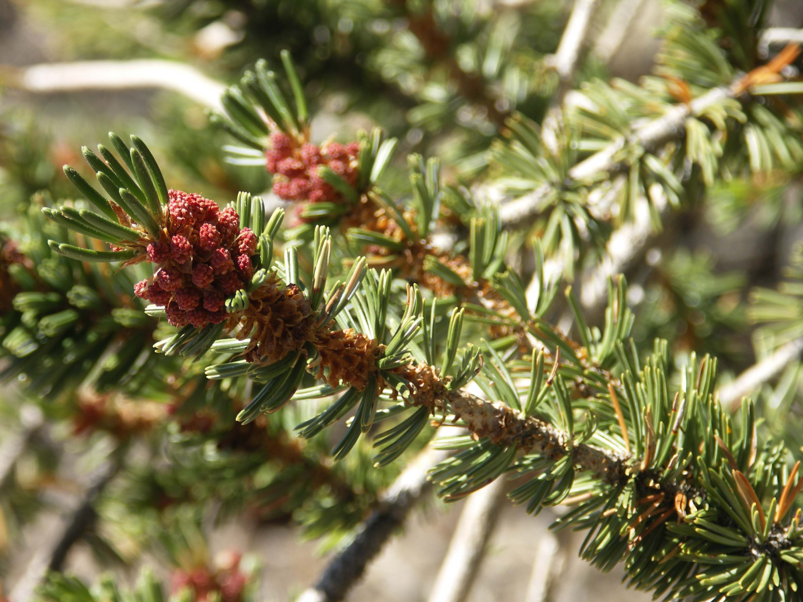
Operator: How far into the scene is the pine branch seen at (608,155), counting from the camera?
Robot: 21.7 cm.
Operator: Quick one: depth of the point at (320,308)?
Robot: 14.9 cm.
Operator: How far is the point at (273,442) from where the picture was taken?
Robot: 25.5 cm.
